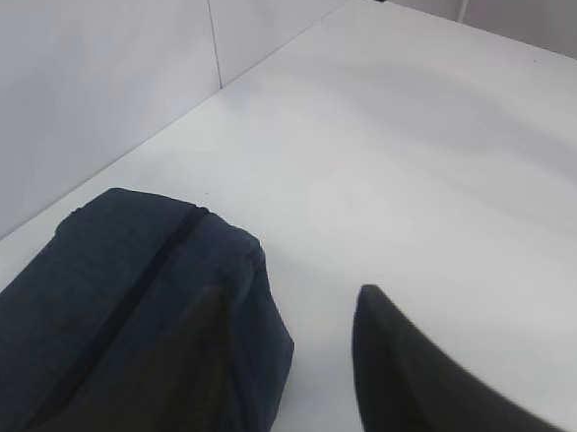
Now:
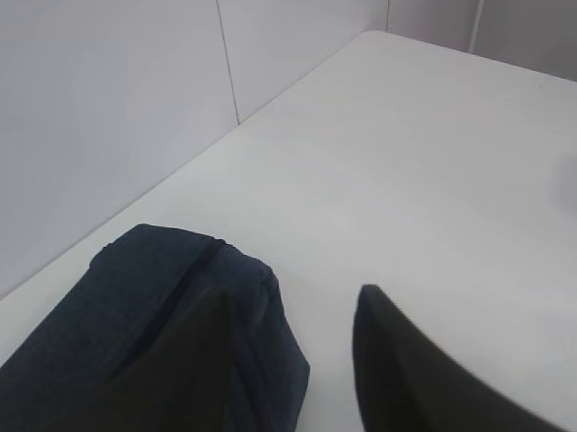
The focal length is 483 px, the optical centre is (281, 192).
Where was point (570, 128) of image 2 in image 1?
[563, 104]
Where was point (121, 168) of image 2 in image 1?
[93, 129]
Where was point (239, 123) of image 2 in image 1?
[222, 87]
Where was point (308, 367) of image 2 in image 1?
[292, 344]
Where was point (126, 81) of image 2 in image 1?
[99, 32]
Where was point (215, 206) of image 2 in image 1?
[194, 173]
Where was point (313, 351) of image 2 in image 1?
[298, 327]
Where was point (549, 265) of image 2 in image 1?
[541, 242]
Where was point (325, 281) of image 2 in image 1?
[311, 255]
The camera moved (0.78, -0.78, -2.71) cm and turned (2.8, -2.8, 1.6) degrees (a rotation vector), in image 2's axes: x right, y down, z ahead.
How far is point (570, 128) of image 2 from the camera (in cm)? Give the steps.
Same point in image 1: (563, 104)
Lens distortion: small
Without the rotation = (563, 104) rotated by (-2.8, 2.8, -1.6) degrees = (591, 118)
Parallax in x = 591 - 570 = 21 px
Pixels from centre = 591 - 281 = 310 px
Depth = (focal length · move right - pixels from centre · move ahead) / parallax = (483 · 0.78 - 310 · (-2.71)) / 21 = (376.74 - (-840.1)) / 21 = 1216.84 / 21 = 57.9 cm
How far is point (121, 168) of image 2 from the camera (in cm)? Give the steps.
Same point in image 1: (93, 129)
Lens distortion: small
Without the rotation = (93, 129) rotated by (-2.8, 2.8, -1.6) degrees = (119, 159)
Parallax in y = 159 - 168 = -9 px, too small to triangulate
Estimated depth ≈ 50.4 cm
